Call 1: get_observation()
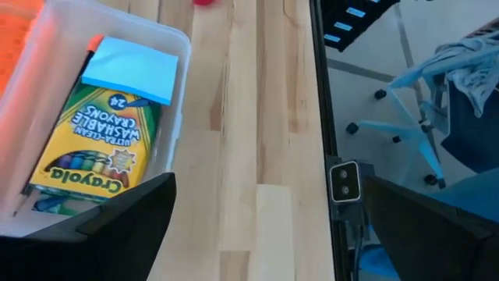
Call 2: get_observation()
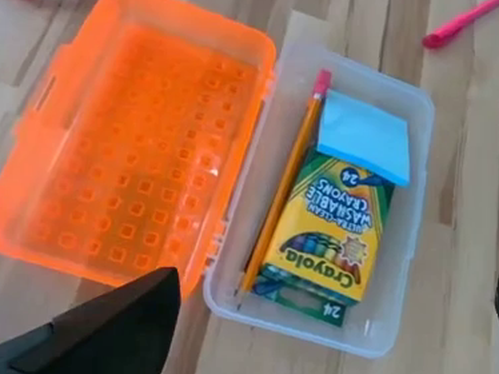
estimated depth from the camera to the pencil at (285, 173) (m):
0.33
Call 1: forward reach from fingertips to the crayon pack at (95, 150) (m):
0.10
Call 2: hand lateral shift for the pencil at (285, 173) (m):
0.03 to the left
